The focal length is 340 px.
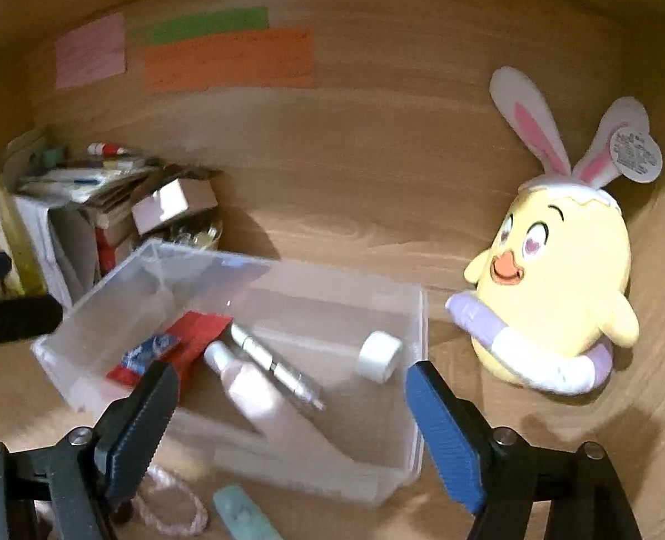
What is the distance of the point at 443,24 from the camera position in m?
0.248

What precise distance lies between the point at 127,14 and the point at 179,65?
0.115m

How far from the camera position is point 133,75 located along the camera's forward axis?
319mm

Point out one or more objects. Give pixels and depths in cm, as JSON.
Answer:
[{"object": "pale mint tube", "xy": [254, 534], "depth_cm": 15.2}, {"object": "pale pink tube", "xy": [266, 403], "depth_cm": 23.3}, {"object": "silver pen", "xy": [276, 366], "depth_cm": 26.7}, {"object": "small white cap", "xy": [378, 356], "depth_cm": 25.7}]

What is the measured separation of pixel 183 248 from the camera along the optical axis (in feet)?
0.963

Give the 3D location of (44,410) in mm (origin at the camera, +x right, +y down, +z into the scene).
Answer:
(-246, 123, 201)

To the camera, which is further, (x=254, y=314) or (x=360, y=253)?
(x=360, y=253)

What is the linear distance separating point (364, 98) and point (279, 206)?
15.4 centimetres

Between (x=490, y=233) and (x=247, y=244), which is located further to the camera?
(x=247, y=244)

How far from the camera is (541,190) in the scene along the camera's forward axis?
23.4cm

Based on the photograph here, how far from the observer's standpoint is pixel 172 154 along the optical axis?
0.369 meters

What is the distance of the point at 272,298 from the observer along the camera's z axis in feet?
0.988

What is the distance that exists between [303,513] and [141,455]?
0.158m

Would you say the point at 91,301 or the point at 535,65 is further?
the point at 535,65

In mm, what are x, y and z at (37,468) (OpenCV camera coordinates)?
(-66, 46, 46)

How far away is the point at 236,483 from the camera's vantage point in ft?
0.628

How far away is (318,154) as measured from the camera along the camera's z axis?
1.124 ft

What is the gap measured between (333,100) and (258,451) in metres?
0.305
